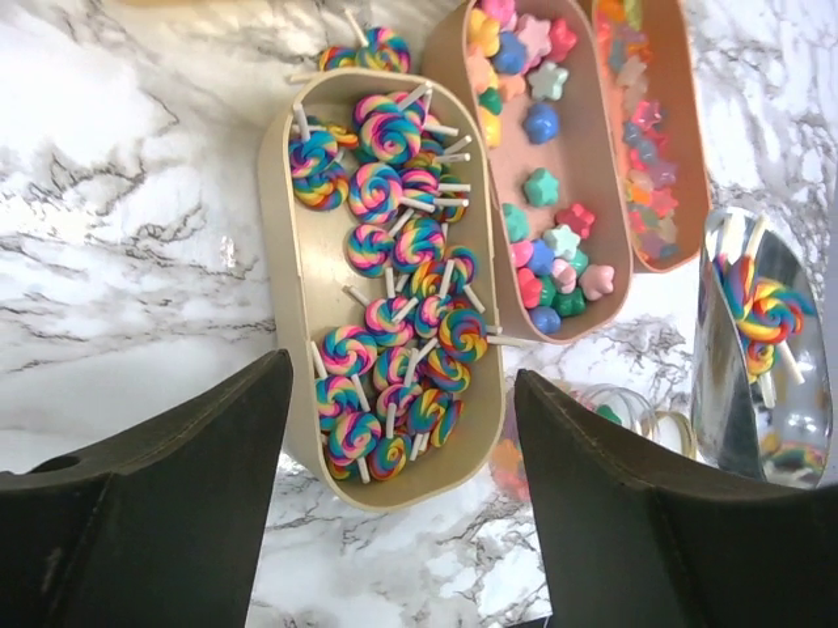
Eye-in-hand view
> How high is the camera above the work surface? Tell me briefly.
The lens's height over the work surface is 235 millimetres.
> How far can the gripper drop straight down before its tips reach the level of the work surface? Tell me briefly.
To bring its tips level with the work surface, the hand must descend 108 millimetres.
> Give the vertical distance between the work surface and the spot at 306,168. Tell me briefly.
Measured up from the work surface, the spot at 306,168 is at 21 millimetres.
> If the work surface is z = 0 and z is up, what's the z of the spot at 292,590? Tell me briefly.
Measured up from the work surface, the spot at 292,590 is at 0 millimetres.
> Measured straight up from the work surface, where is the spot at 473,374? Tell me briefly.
The spot at 473,374 is 28 millimetres above the work surface.
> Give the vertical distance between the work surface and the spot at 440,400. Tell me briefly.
Measured up from the work surface, the spot at 440,400 is at 28 millimetres.
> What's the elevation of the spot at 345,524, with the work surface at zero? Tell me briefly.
Relative to the work surface, the height of the spot at 345,524 is 0 millimetres.
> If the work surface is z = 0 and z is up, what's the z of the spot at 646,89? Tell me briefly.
Measured up from the work surface, the spot at 646,89 is at 17 millimetres.
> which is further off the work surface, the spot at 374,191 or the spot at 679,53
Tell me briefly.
Of the spot at 374,191 and the spot at 679,53, the spot at 679,53 is higher.
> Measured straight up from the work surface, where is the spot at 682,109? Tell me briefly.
Measured up from the work surface, the spot at 682,109 is at 37 millimetres.
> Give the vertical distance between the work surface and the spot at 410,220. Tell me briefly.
Relative to the work surface, the height of the spot at 410,220 is 17 millimetres.
